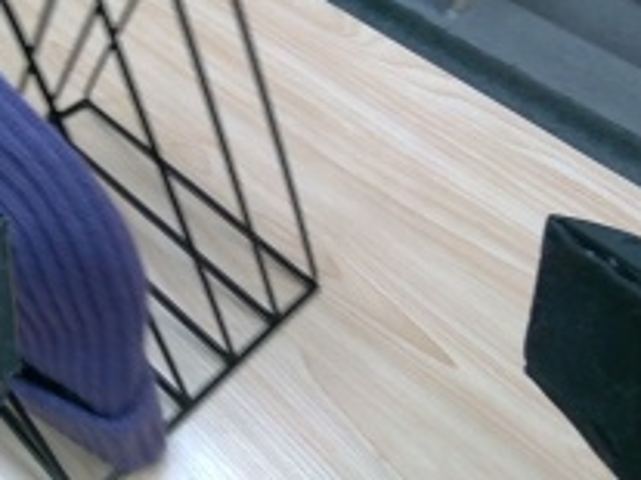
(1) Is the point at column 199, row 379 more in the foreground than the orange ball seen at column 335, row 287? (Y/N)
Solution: I can't see the orange ball here.
(2) Tell me the distance from the camera to the rack seen at column 181, row 128. Answer in cm.
Solution: Approximately 40.5 cm.
